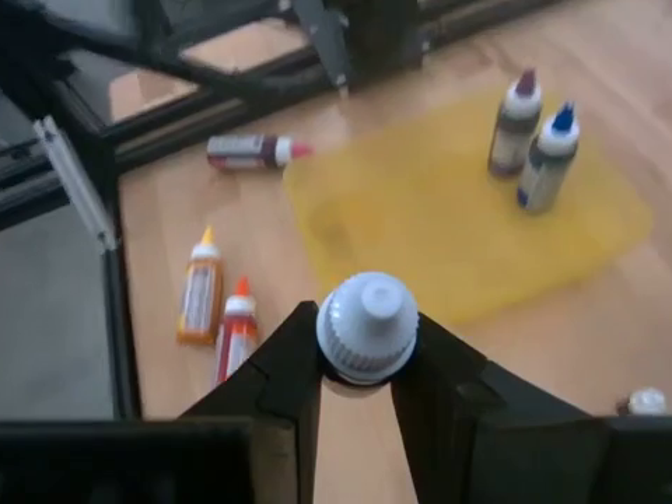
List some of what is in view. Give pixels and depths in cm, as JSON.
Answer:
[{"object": "white-capped food coloring bottle", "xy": [367, 329], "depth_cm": 7.3}]

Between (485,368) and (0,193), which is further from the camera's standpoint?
(0,193)

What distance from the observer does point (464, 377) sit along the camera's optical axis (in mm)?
70

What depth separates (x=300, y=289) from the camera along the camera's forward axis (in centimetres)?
43.7

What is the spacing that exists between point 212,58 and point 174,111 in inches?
4.88

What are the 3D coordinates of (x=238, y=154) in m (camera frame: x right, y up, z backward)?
(-0.108, 0.107, -0.496)

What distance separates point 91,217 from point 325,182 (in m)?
0.263

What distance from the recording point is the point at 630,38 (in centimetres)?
51.9

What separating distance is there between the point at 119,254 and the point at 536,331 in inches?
17.01

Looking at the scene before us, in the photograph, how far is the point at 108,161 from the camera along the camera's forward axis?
0.539m

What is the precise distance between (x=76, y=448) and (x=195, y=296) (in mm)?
399

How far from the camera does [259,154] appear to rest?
0.491 metres

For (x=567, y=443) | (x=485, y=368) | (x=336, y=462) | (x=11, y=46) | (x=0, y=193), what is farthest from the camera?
(x=0, y=193)

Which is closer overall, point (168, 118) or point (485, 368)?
point (485, 368)

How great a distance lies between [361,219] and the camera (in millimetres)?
463

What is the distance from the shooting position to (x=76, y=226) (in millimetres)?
513

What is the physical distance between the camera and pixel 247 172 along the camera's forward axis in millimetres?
518

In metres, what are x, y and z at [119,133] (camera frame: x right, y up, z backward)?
(-0.277, 0.152, -0.567)
